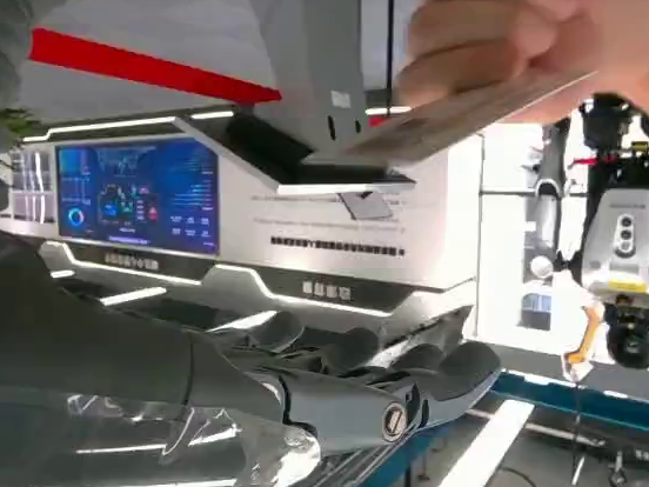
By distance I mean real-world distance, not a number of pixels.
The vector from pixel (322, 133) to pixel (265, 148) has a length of 125 mm.
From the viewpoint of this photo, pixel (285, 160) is 923 mm away.
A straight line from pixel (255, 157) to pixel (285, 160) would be 53 mm long.
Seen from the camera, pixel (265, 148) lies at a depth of 951 mm.
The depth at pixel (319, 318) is 5764 mm.
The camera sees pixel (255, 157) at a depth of 908 mm.
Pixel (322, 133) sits 1002 mm from the camera.
